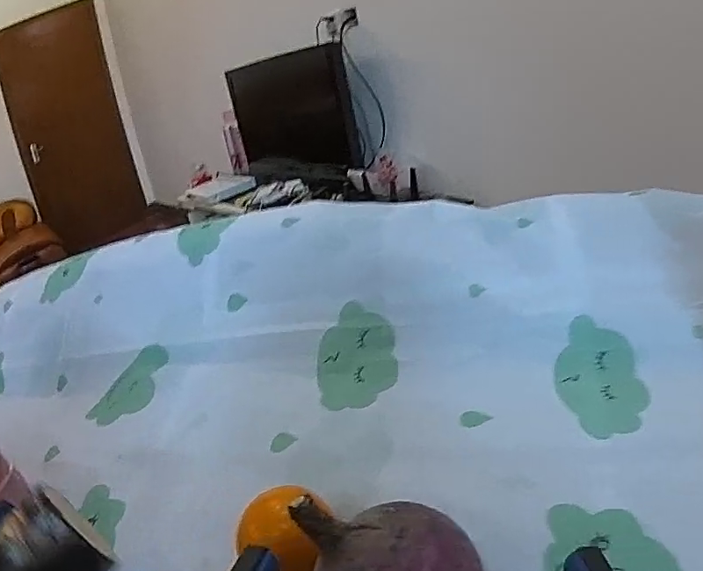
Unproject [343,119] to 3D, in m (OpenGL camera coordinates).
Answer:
(-0.037, 0.537, -1.689)

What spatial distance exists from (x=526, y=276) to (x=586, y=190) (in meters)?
1.11

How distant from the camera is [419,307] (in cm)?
27.9

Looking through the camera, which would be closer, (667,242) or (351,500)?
(351,500)

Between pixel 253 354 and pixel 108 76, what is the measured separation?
4.42 m

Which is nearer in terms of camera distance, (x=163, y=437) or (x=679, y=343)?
(x=679, y=343)

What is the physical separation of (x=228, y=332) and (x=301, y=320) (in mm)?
47

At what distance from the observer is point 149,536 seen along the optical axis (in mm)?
198

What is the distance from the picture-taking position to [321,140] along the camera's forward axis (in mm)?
1827

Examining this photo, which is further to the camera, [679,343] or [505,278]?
[505,278]

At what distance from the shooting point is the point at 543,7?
3.684 ft

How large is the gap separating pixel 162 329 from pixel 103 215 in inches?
167.04

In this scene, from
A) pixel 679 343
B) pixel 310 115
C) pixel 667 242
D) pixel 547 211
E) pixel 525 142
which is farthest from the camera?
pixel 310 115

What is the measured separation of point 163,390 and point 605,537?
245mm

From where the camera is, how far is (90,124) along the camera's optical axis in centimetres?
385.7

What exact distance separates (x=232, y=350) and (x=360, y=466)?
0.408ft

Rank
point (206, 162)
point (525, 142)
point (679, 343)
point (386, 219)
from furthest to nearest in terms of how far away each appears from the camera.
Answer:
point (206, 162)
point (525, 142)
point (386, 219)
point (679, 343)

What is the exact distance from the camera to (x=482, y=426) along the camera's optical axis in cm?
21.9

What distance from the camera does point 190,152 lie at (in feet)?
10.50

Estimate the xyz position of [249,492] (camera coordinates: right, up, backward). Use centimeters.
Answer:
(-4.4, -8.4, -21.1)

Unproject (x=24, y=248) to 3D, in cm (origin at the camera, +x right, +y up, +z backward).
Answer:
(-205.0, 35.4, -296.1)

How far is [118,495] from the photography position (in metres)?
0.23

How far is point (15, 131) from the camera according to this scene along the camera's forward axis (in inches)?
137.67
